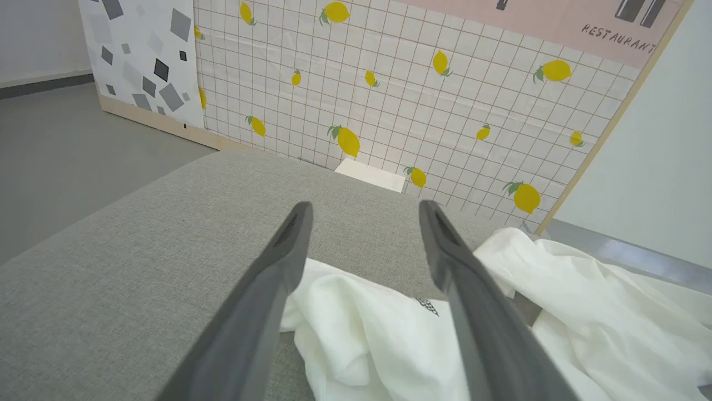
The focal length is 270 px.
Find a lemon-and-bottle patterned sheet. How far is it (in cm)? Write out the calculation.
Location: (396, 85)
Endpoints: (196, 20), (601, 134)
Size in the image = √((601 - 196)² + (134 - 20)²) = 421 px
Real size ≈ 125.1 cm
Depth = focal length · real size / size in the image = 270 · 125.1 / 421 = 80.2 cm
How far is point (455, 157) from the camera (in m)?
0.850
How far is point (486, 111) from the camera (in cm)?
76.4
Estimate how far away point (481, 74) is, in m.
0.726
